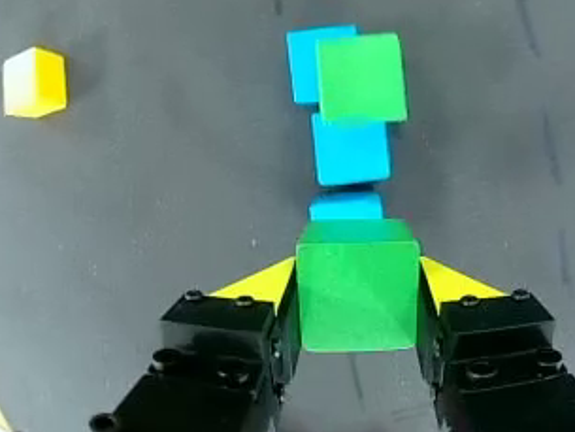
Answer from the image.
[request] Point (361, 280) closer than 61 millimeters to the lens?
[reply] No.
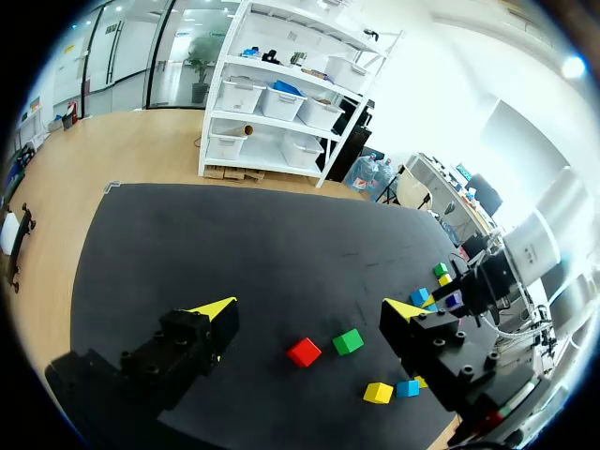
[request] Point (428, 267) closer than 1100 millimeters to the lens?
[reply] Yes.
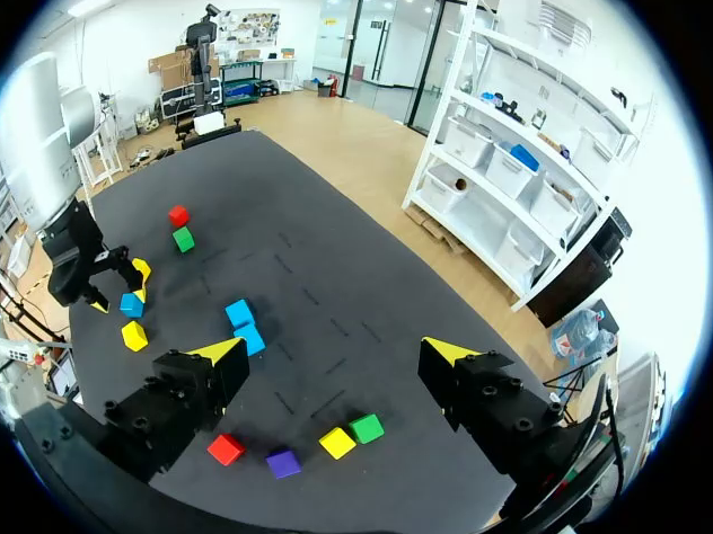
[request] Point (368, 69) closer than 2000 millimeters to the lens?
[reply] No.
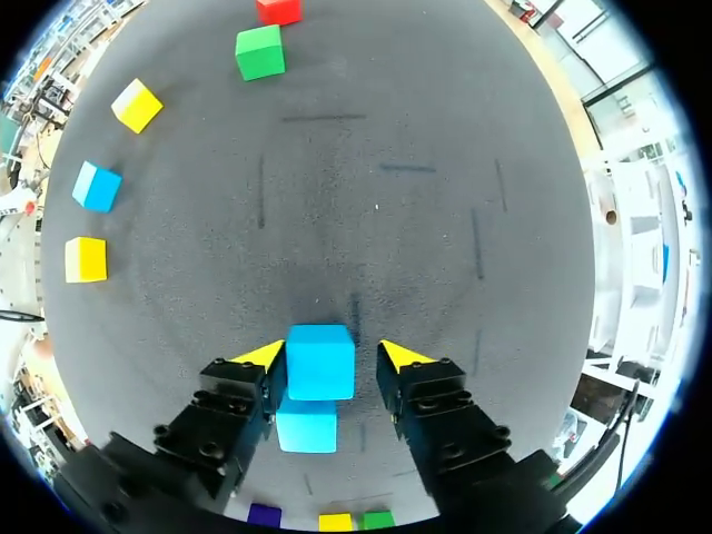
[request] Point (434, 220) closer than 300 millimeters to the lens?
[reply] Yes.
